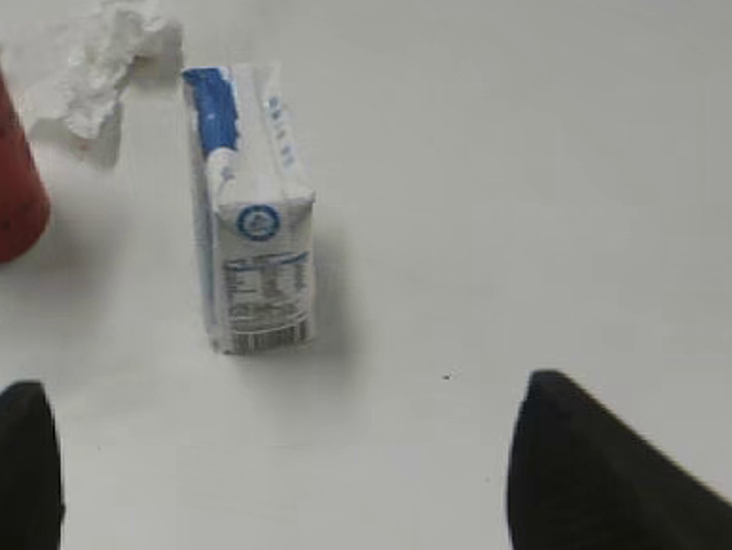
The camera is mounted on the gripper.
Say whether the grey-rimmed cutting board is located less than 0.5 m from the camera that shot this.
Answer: This photo doesn't show any grey-rimmed cutting board.
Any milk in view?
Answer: Yes.
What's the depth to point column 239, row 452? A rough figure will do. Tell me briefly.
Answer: Somewhere near 0.35 m.
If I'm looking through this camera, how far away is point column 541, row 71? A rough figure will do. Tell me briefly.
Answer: It's roughly 0.47 m from the lens.
